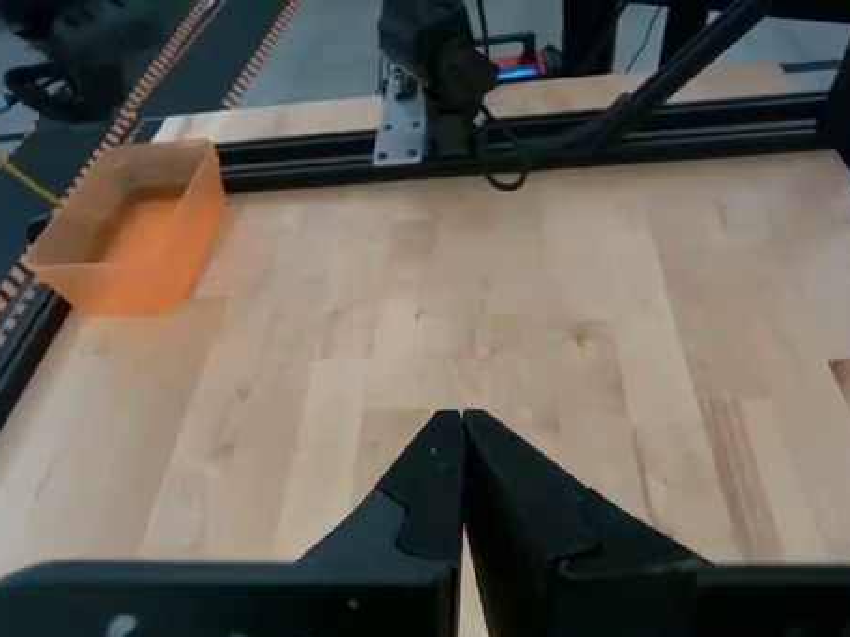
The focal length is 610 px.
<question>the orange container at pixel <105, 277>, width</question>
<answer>8 inches, roughly.</answer>
